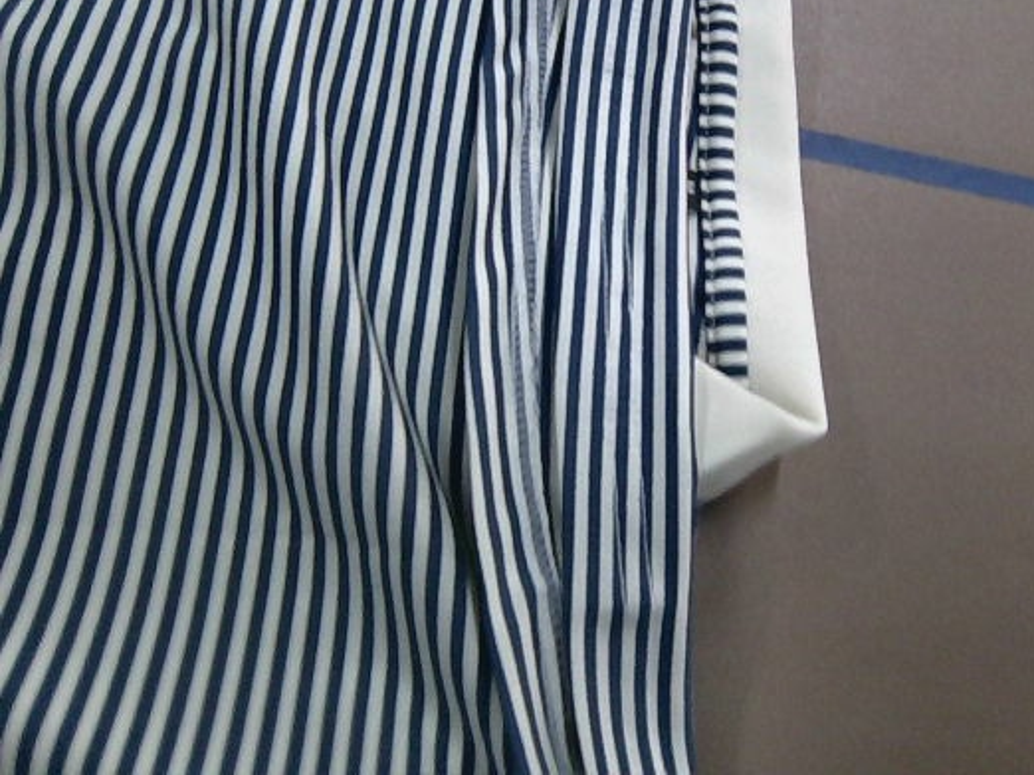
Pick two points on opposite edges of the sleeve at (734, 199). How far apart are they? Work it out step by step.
Real size ≈ 3.4 cm
Opposite edges: (690, 201), (801, 197)
Size in the image = √((801 - 690)² + (201 - 197)²) = 111 px
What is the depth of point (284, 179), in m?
0.230
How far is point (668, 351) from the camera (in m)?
0.232
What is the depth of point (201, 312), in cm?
21.9
